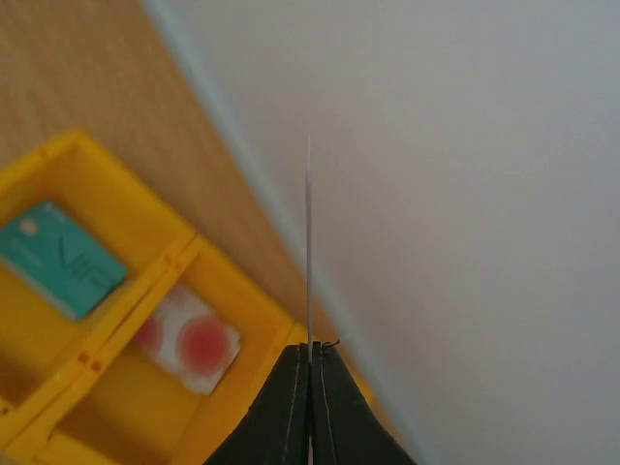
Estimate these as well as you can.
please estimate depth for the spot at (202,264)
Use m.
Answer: 0.317 m.
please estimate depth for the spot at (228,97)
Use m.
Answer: 0.487 m.
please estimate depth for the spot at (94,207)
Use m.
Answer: 0.316 m.
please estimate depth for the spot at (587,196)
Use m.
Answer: 0.315 m.
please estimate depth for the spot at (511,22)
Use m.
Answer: 0.299 m.
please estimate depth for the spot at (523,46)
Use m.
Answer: 0.301 m.
